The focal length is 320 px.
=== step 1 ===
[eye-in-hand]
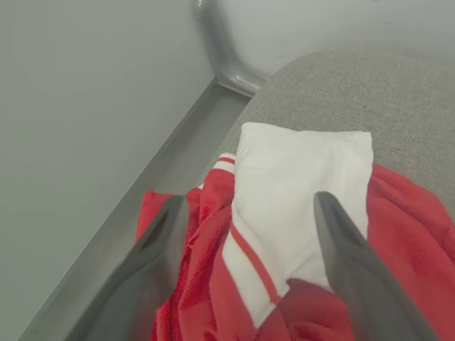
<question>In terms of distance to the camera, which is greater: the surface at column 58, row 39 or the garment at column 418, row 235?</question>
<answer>The surface at column 58, row 39</answer>
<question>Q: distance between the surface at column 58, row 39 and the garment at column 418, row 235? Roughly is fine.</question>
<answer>Around 40 centimetres</answer>
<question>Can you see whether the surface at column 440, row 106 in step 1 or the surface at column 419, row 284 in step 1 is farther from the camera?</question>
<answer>The surface at column 440, row 106 in step 1</answer>
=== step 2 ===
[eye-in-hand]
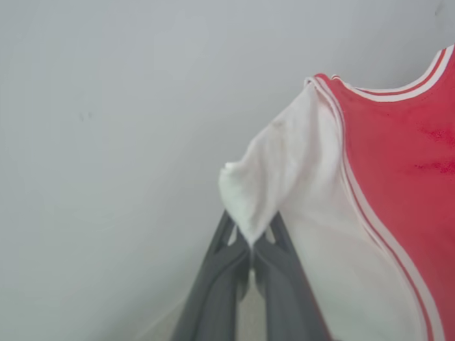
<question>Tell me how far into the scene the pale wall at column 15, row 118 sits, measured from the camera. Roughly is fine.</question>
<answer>Around 41 centimetres</answer>
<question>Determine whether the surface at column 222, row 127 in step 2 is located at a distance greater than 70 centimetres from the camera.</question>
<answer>No</answer>
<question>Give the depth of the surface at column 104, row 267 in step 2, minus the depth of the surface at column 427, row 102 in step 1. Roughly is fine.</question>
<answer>32 centimetres</answer>
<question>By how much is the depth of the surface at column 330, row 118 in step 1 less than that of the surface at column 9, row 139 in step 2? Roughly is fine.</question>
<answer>17 centimetres</answer>
